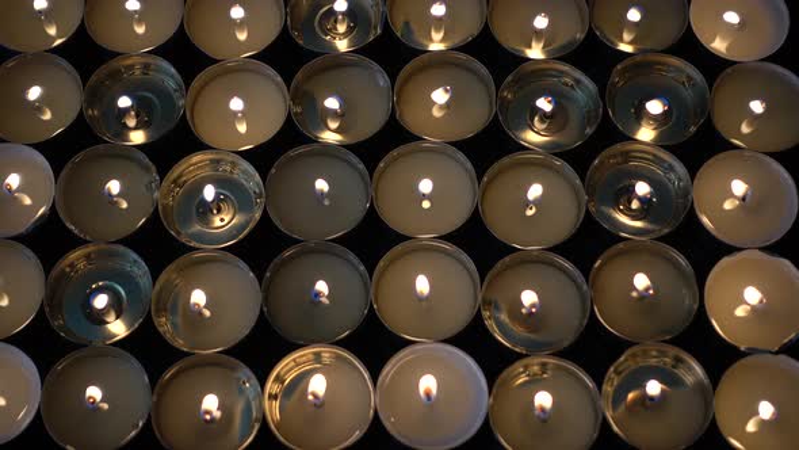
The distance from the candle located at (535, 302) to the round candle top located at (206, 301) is 12 cm.
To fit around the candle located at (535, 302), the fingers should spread 4 cm.
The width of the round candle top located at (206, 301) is 4 cm.
